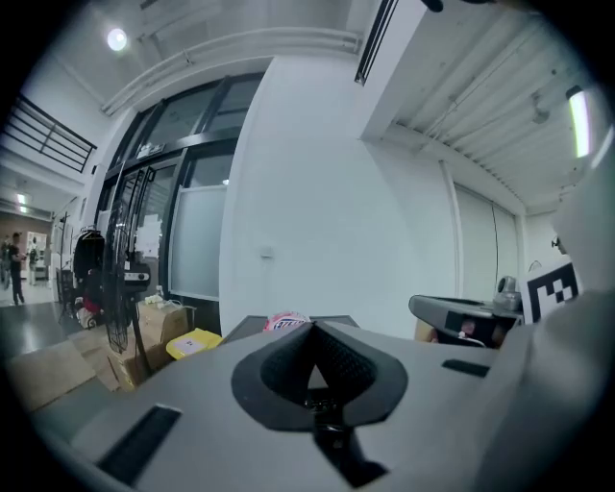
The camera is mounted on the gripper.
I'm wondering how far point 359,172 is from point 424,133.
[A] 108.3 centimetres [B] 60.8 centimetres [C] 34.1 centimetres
[A]

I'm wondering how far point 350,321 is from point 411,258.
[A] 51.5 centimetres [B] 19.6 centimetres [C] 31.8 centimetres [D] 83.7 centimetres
[D]

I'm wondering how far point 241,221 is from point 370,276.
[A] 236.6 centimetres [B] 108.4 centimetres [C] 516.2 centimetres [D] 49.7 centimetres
[B]

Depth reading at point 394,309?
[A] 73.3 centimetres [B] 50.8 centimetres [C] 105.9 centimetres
[C]

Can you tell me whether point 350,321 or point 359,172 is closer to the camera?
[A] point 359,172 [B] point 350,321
[B]

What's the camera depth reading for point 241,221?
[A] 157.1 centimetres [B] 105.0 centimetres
[B]

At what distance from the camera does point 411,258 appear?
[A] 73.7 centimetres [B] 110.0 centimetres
[B]

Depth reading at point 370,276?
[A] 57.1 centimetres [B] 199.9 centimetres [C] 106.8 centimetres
[C]

